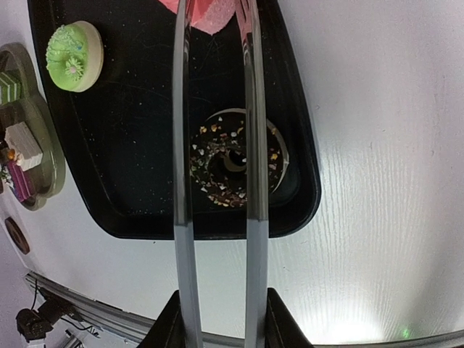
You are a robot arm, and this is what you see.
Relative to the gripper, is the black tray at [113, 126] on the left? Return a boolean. true
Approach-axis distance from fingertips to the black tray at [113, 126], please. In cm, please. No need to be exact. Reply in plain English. That'd be 16 cm.
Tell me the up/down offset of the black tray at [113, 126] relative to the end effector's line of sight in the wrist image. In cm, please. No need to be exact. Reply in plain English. Target offset 3 cm up.
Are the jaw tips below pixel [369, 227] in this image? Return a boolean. True.
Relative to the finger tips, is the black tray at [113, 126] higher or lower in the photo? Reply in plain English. The black tray at [113, 126] is higher in the photo.
